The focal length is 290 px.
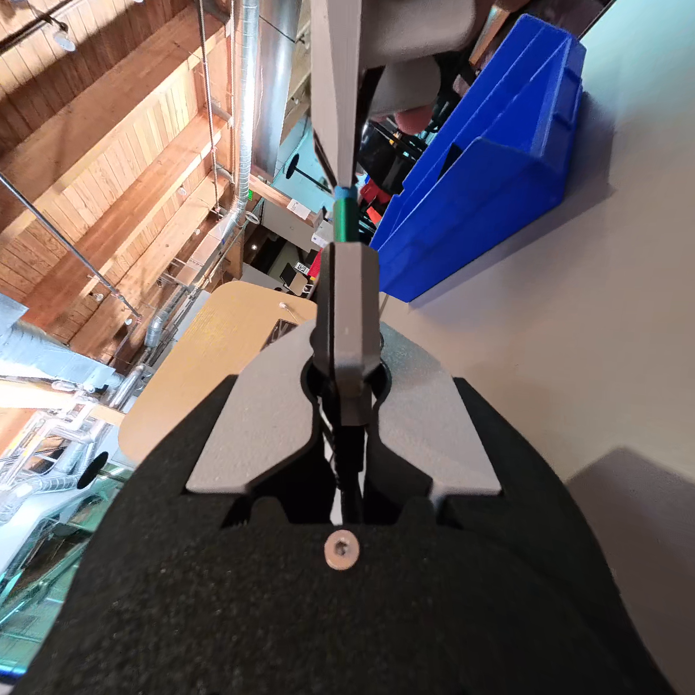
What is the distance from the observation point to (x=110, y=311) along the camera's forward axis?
4571mm

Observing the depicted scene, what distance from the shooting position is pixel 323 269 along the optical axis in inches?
3.33

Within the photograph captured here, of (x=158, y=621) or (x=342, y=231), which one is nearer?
(x=158, y=621)

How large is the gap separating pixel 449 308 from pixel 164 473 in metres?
0.348

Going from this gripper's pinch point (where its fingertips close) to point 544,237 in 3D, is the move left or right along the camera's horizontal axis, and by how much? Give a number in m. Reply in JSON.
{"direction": "right", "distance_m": 0.180}

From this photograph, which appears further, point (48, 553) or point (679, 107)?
point (48, 553)

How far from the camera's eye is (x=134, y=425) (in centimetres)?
45.8

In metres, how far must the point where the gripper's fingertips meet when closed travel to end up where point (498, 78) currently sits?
0.423

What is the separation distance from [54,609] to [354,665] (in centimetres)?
764.4

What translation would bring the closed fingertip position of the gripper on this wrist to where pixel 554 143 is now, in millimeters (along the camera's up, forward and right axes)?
(164, 105, 178)

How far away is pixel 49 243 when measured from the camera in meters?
3.198

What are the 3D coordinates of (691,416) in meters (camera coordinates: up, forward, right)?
(-0.029, 0.122, 0.144)

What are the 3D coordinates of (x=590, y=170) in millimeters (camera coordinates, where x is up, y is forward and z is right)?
(153, 252, 210)

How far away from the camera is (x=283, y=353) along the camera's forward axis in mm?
103

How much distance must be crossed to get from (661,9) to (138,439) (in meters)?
0.784

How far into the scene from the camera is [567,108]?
27.0 cm

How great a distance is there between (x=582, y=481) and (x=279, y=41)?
5449mm

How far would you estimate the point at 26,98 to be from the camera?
2.350m

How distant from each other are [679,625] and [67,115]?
4.266 metres

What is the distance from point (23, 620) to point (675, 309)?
25.644ft

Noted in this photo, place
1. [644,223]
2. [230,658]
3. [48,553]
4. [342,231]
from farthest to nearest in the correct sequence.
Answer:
[48,553]
[644,223]
[342,231]
[230,658]

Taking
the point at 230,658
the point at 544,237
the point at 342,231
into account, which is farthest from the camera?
the point at 544,237

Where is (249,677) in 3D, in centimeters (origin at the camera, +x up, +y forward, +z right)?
(-4.2, 3.7, -1.2)

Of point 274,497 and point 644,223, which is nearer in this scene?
point 274,497

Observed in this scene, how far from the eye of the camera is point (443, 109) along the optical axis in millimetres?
2723

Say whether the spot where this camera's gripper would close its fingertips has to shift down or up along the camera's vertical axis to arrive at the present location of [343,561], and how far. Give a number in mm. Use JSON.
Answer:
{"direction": "down", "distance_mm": 46}

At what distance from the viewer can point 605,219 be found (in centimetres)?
21.2
